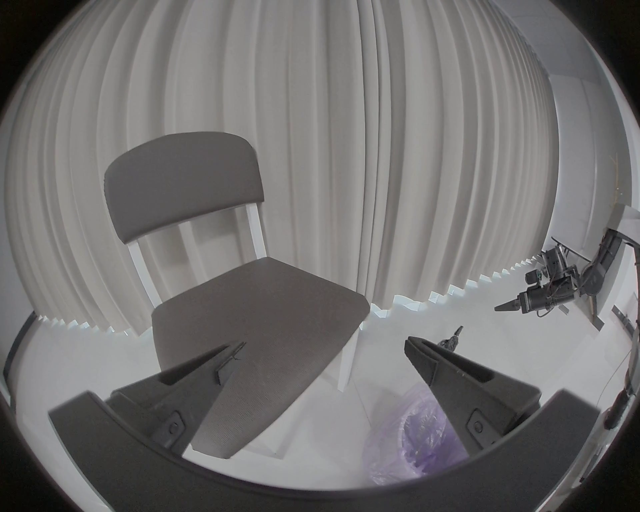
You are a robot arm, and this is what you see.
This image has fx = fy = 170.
1. The spot at pixel x=296, y=228 from the spot at pixel x=299, y=316, distance, in mm? Return JSON.
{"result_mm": 436}
2. The spot at pixel x=314, y=126 from the spot at pixel x=324, y=302, distance, in mm? Return JSON.
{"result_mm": 492}
3. The spot at pixel x=258, y=391 from the spot at pixel x=196, y=250, distance, in mm? Return JSON.
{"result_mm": 527}
4. Which has the larger depth value, the spot at pixel x=258, y=391 or the spot at pixel x=296, y=228? Return JSON.
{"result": "spot at pixel x=296, y=228"}
5. What's the distance to the spot at pixel x=196, y=250 from the camera position, in mm? Return JSON.
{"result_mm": 522}
